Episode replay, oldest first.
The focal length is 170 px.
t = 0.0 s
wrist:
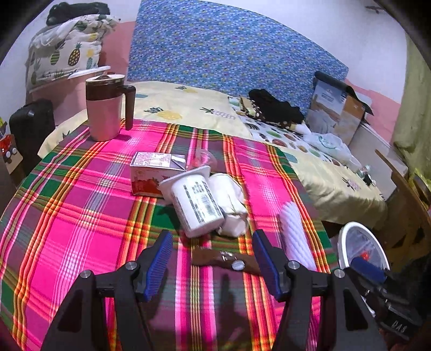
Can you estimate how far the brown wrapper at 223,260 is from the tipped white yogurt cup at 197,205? 68 millimetres
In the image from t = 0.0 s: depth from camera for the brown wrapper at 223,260 170 millimetres
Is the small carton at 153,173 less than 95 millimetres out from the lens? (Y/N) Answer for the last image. N
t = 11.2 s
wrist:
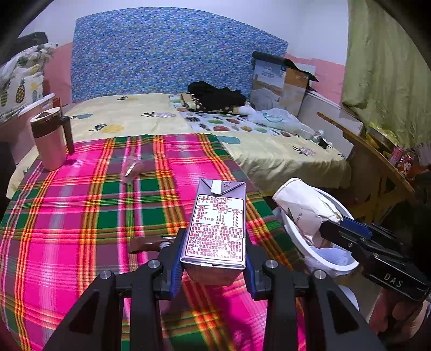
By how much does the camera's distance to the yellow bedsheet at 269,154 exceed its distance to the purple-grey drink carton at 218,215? 581 millimetres
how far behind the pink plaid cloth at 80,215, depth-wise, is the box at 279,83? 791 millimetres
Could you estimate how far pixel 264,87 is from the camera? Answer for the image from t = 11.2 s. 1158 millimetres
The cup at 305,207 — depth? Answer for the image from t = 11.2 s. 157 millimetres
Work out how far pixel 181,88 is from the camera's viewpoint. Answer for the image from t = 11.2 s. 1183 millimetres
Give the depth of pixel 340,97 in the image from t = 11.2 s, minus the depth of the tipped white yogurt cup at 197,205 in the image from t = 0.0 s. 677 millimetres
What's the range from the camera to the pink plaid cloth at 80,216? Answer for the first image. 162 millimetres
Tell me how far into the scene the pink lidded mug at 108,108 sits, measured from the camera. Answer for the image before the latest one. 244 millimetres
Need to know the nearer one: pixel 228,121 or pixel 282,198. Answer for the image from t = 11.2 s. pixel 282,198
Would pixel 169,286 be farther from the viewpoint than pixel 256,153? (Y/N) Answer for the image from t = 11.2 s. N
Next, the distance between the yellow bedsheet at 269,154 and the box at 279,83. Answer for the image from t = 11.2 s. 754 millimetres
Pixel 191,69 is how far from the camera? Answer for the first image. 1045 millimetres
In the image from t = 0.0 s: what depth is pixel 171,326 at 112 millimetres
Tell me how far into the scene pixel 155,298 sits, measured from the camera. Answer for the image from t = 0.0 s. 129 millimetres
